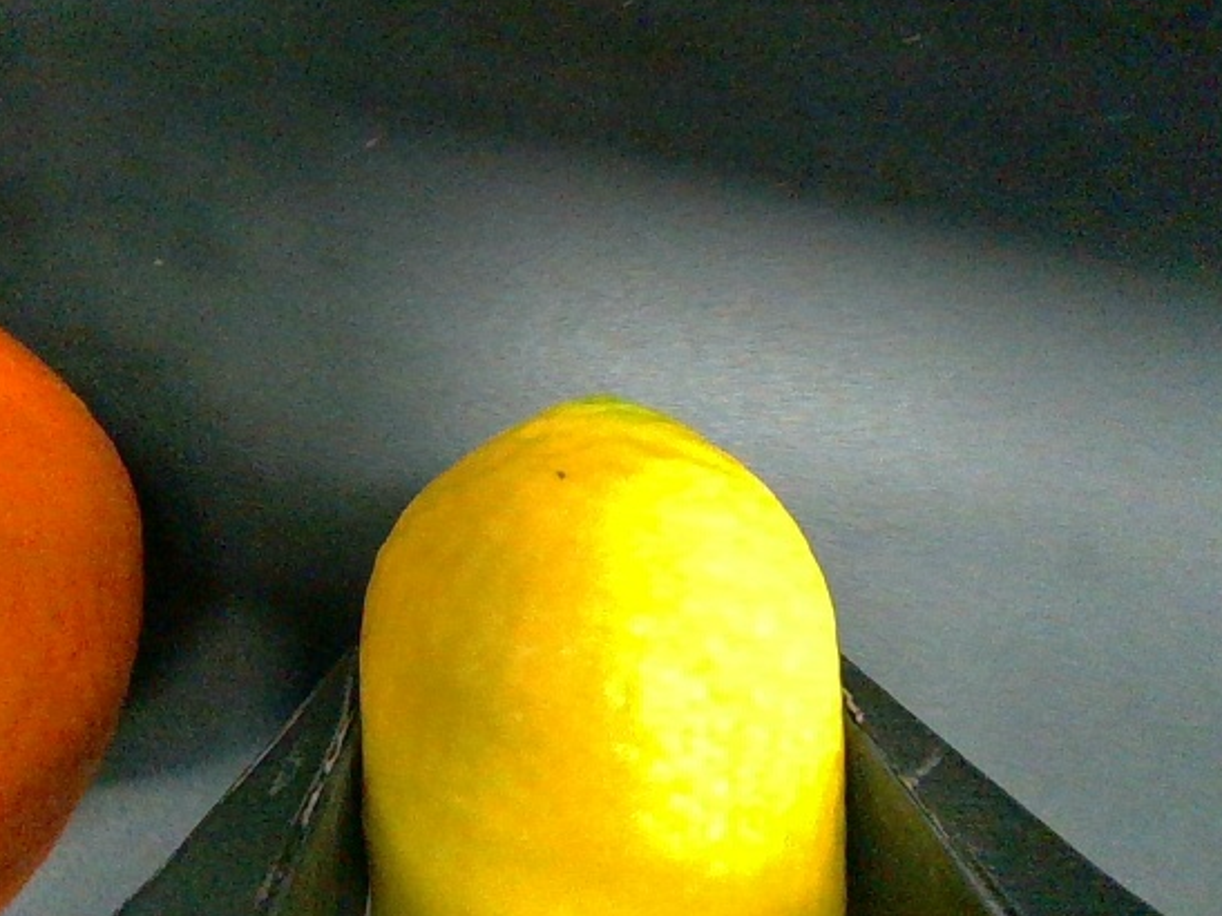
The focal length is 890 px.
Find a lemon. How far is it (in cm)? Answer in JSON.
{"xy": [599, 669], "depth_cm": 7.1}
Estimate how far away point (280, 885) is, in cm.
6.5
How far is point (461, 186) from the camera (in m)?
0.137
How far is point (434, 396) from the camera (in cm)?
13.5
